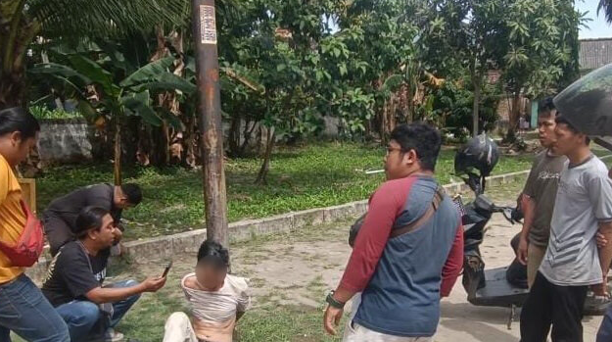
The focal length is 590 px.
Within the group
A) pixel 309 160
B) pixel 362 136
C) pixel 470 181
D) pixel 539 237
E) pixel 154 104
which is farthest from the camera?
pixel 362 136

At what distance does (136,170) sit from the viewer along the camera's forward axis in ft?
38.1

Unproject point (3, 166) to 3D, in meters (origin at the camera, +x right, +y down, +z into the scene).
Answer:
(-1.33, -0.02, 2.65)

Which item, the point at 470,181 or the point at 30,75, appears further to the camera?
the point at 30,75

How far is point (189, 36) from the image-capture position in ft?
35.3

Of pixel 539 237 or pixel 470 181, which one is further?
pixel 470 181

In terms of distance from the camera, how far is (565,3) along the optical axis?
47.1ft

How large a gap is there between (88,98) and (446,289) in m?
7.62

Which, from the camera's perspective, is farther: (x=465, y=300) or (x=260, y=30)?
(x=260, y=30)

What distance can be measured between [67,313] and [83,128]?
31.0 ft

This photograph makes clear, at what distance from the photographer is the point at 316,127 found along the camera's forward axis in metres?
9.40

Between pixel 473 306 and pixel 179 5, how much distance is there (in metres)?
4.26

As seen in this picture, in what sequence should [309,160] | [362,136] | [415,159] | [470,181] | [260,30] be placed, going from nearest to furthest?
[415,159] → [470,181] → [260,30] → [309,160] → [362,136]

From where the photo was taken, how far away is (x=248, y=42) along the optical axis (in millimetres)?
9215

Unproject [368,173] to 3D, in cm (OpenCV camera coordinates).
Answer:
(126, 6, 1182)

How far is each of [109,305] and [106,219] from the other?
751 millimetres

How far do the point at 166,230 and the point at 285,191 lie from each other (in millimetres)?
3001

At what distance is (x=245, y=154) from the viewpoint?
15159 mm

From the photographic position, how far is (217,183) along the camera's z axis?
3431mm

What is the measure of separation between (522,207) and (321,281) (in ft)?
7.07

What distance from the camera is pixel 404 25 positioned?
1044cm

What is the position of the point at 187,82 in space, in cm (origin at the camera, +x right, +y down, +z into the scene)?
(-143, -106, 729)

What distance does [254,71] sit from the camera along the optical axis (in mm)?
9384
